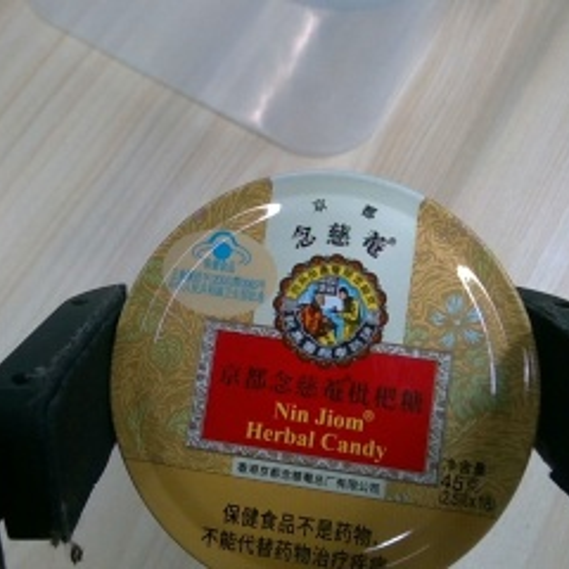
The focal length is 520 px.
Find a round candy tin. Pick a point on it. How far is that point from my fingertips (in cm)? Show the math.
Where the fingertips would meet: at (314, 314), depth ≈ 11.2 cm
Round candy tin: at (325, 399), depth ≈ 7.6 cm
Forward = object depth − fingertip depth = 7.6 − 11.2 = -3.6 cm
Right of the fingertips ≈ -0.2 cm
Down from the fingertips ≈ 1.0 cm
Total distance = √(forward² + right² + down²) = √((-3.6)² + (-0.2)² + 1.0²) = 3.7 cm
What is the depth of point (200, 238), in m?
0.08
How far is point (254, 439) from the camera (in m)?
0.08
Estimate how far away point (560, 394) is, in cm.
8.1
